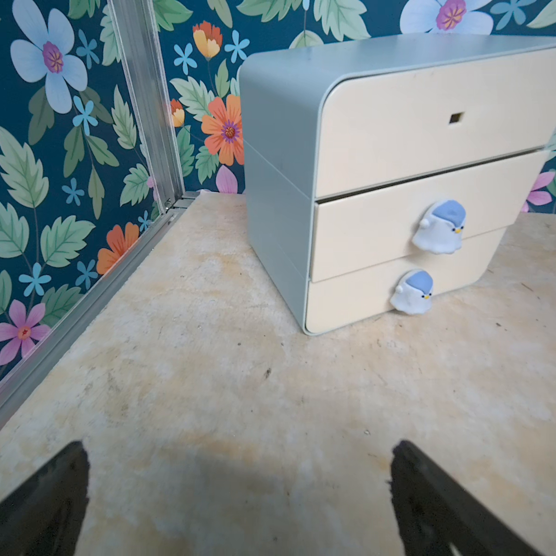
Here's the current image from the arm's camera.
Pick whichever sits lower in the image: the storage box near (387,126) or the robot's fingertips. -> the robot's fingertips
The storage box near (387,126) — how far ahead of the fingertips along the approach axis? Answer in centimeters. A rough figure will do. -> 11 centimeters
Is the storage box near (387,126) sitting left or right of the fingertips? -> right
